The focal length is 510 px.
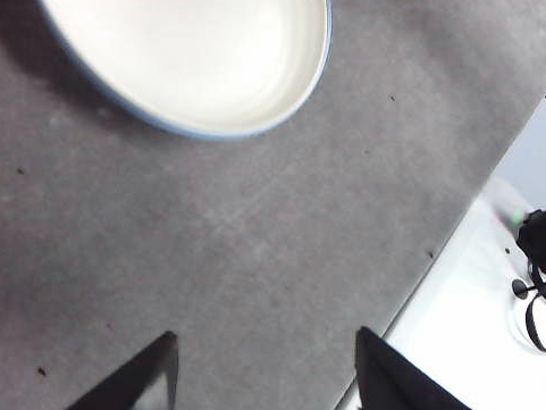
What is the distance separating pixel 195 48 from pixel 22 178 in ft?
0.507

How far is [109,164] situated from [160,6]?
12.4 cm

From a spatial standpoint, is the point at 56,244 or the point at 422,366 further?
the point at 422,366

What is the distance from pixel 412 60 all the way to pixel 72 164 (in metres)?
0.373

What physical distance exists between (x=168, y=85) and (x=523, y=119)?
0.434m

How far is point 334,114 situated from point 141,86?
0.183 metres

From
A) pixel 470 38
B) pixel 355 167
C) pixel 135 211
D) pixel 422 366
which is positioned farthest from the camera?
pixel 470 38

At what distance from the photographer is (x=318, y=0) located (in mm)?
414

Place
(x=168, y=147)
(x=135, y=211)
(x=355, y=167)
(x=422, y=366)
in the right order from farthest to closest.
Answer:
(x=355, y=167)
(x=422, y=366)
(x=168, y=147)
(x=135, y=211)

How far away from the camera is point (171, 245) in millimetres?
345

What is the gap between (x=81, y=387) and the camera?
0.286 metres

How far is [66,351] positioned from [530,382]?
375 mm

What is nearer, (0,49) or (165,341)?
(165,341)

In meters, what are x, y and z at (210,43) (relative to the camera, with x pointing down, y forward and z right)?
(-0.121, 0.391, -0.047)

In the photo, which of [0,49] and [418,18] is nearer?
[0,49]

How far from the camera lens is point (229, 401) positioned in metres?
0.321

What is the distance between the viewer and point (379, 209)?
1.461ft

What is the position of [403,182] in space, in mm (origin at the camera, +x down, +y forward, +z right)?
(-21, 472, 119)

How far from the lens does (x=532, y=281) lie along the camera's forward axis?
496 mm

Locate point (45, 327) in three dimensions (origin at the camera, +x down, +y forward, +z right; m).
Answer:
(0.069, 0.290, -0.128)

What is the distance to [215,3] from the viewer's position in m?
0.400

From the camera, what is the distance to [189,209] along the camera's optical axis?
0.361 m

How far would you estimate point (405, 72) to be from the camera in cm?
53.9
